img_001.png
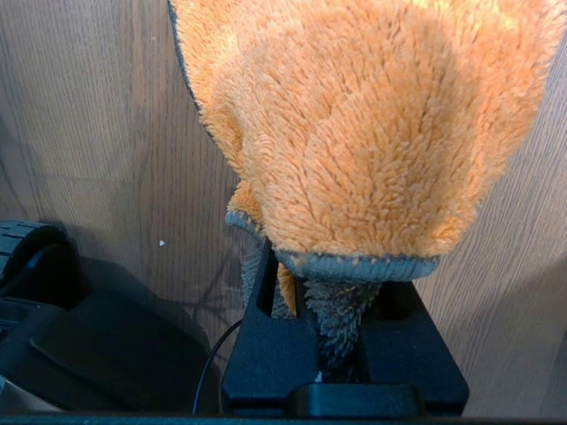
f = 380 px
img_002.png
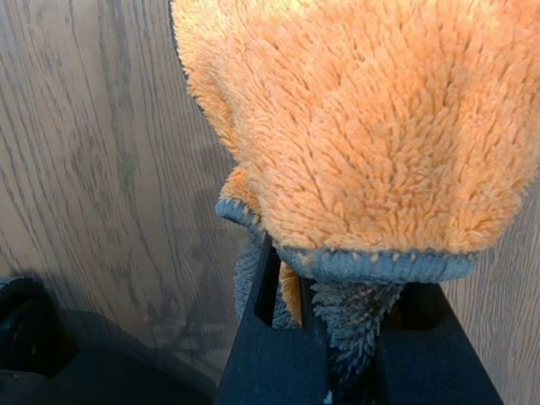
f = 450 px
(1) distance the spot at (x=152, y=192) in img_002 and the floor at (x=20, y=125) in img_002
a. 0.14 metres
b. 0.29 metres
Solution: a.
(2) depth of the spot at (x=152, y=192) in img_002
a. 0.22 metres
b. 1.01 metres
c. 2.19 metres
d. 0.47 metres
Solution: d.
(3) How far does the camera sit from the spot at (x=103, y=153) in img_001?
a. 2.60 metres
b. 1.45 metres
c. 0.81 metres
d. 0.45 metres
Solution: d.
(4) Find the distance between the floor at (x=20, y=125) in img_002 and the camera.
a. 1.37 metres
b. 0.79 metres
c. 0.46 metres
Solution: c.
